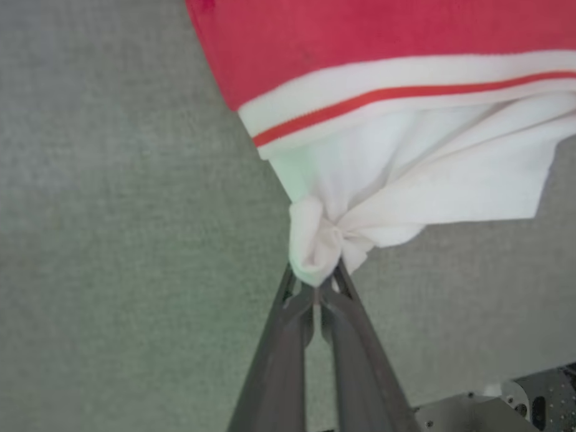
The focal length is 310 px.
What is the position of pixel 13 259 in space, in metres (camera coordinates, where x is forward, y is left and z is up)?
(0.122, 0.103, -0.016)

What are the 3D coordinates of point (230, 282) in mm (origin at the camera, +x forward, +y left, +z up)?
(127, 23, -27)

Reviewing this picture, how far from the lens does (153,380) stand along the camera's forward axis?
13.5 centimetres

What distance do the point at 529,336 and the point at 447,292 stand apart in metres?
0.053

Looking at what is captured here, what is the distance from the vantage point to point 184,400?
0.449 feet

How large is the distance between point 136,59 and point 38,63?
0.035m

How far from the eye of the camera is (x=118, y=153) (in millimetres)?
117

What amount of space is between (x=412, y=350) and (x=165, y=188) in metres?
0.127

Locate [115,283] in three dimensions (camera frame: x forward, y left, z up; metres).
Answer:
(0.125, 0.067, -0.026)

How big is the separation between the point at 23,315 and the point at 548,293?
0.228 metres

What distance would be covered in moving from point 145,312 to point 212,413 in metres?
0.054

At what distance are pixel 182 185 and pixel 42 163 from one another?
51 millimetres

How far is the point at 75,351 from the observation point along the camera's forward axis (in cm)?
13.0

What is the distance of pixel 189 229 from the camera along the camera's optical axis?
0.400 ft

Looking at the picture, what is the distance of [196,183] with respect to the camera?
119 mm

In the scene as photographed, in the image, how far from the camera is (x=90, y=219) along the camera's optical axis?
12.0cm

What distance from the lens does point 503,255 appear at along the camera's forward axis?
5.10 inches

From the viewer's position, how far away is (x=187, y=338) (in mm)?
132
